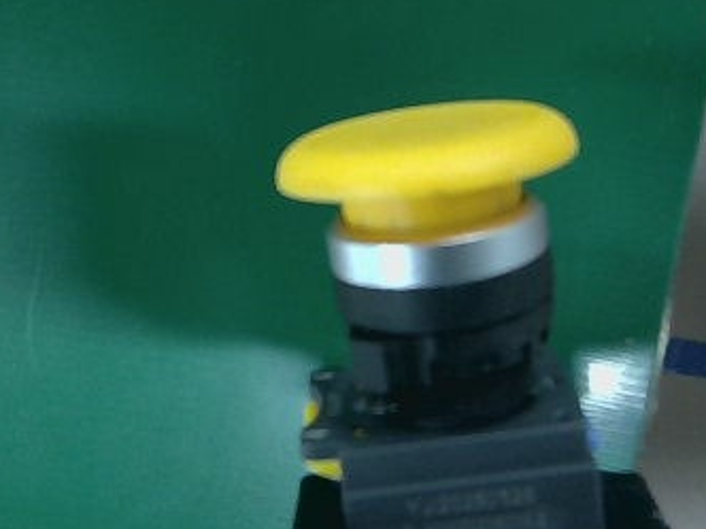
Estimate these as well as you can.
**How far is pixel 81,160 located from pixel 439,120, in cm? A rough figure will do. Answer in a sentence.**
My estimate is 8 centimeters.

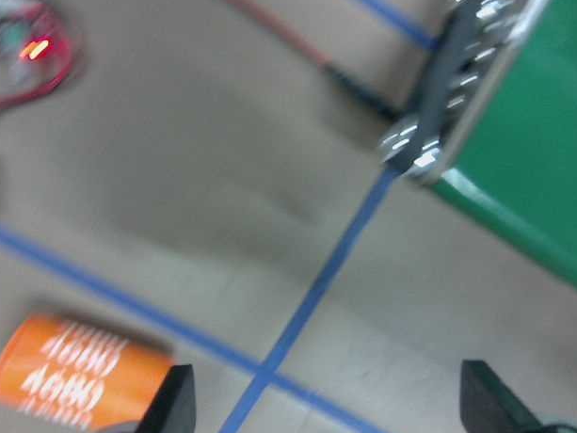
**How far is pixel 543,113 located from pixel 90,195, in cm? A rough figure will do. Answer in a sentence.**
My estimate is 24 centimeters.

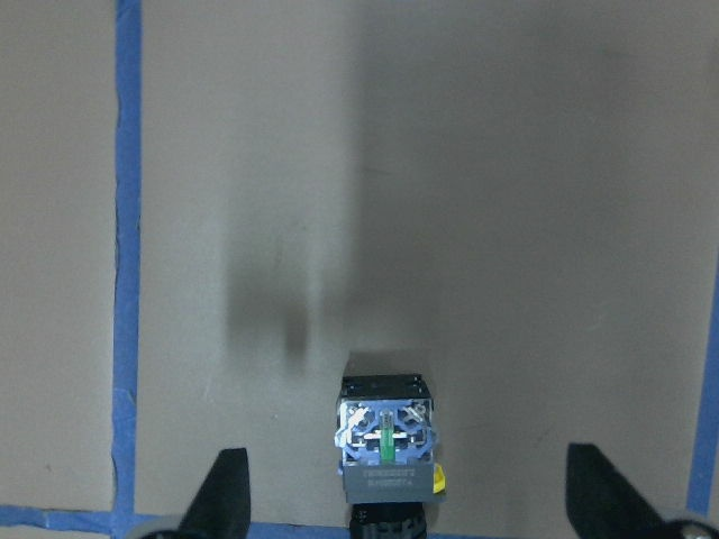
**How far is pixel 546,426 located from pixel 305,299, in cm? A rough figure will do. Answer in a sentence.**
My estimate is 11 centimeters.

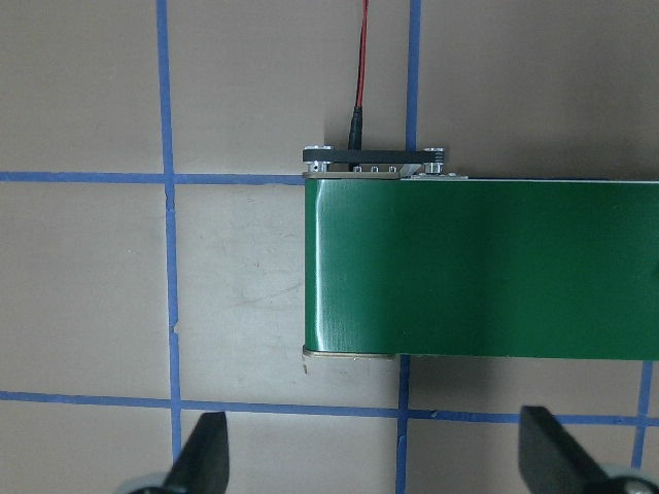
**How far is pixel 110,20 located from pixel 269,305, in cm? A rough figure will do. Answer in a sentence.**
My estimate is 32 centimeters.

